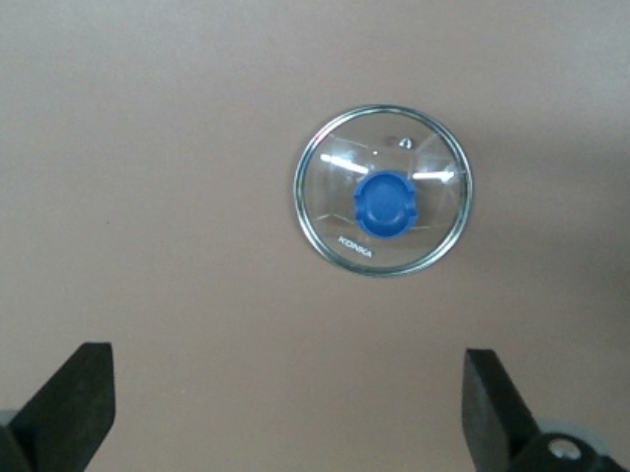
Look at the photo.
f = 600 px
To line the gripper up with the lid @ <382, 189>, it needs to move 2 inches to the right.
The lid @ <382, 189> lies ahead of the gripper tips, along the gripper axis, by 14 inches.
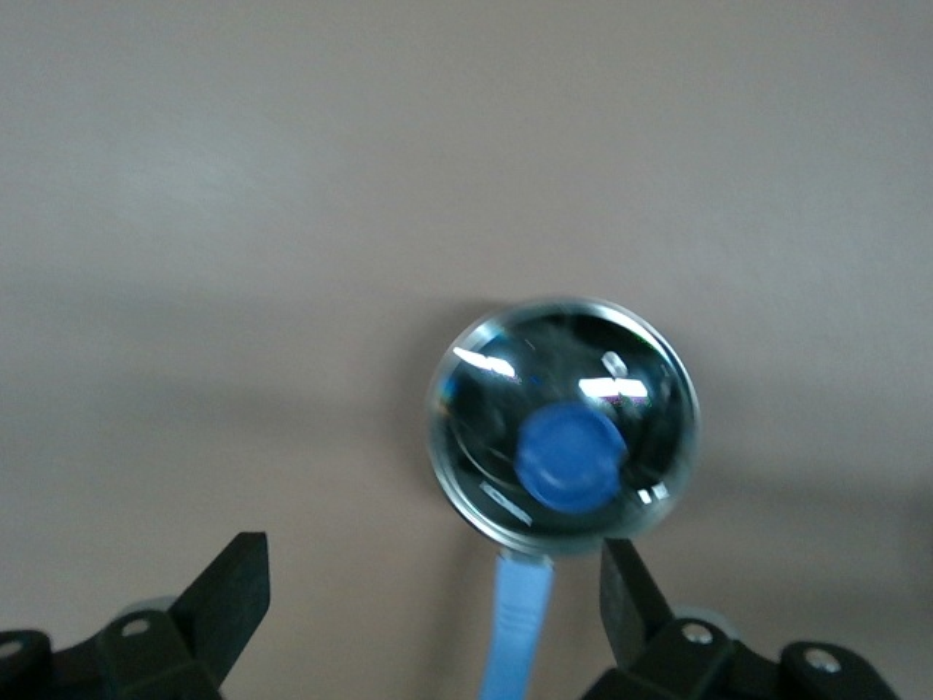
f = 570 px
The handle @ <519, 627> lies ahead of the gripper tips, along the gripper axis, by 8 inches.
